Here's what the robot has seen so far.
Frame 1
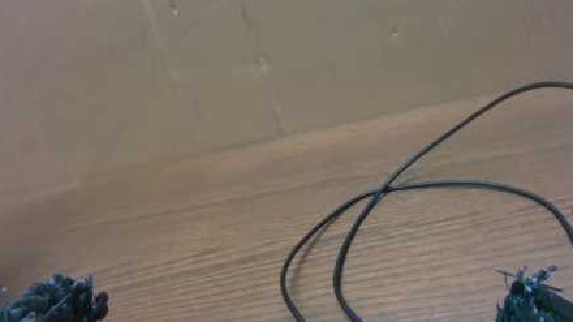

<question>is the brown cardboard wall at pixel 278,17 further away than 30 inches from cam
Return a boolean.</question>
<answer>false</answer>
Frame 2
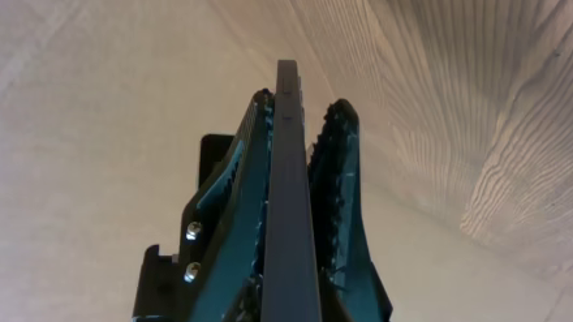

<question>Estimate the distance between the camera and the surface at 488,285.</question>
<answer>34.7 inches</answer>
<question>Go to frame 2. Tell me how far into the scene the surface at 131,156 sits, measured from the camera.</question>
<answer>23.0 inches</answer>
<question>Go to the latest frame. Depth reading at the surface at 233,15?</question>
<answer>20.4 inches</answer>
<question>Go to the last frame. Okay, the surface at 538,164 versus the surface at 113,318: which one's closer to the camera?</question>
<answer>the surface at 538,164</answer>
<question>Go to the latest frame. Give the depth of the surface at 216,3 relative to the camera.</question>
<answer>20.5 inches</answer>
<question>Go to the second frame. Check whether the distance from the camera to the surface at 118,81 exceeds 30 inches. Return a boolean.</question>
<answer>false</answer>
